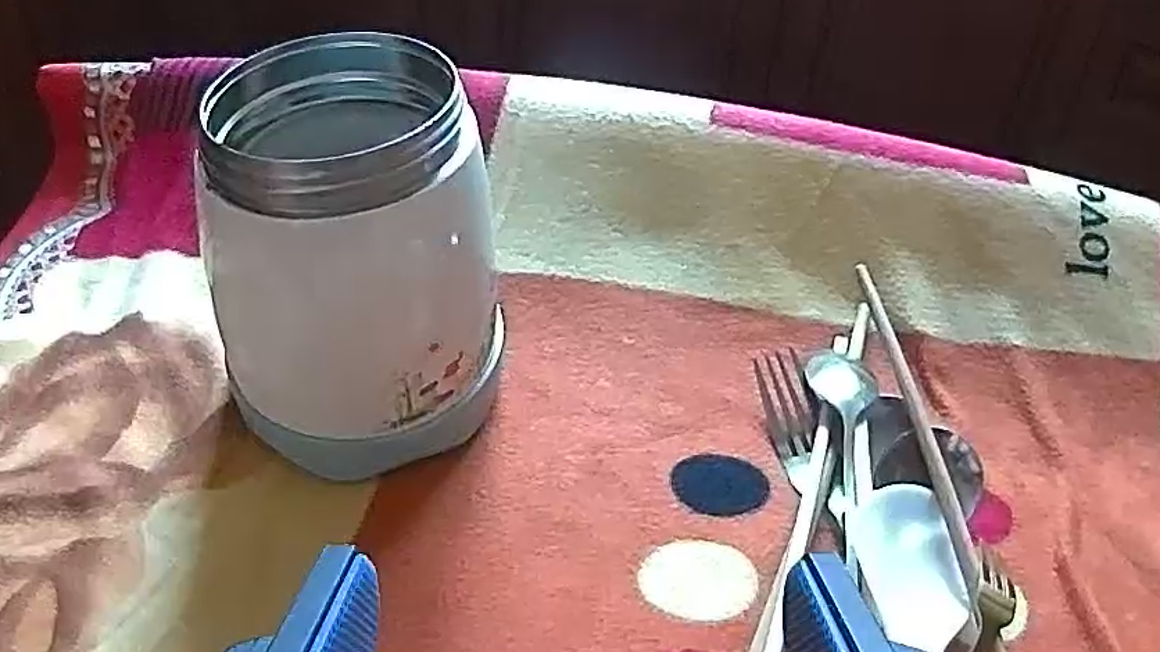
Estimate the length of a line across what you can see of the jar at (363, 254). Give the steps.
Real span ≈ 9.1 cm
Edges: (207, 273), (491, 239)
Apparent span = √((491 − 207)² + (273 − 239)²) = 286 px
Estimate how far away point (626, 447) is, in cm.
31.9
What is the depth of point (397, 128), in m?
0.252
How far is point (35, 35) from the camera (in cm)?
78.0
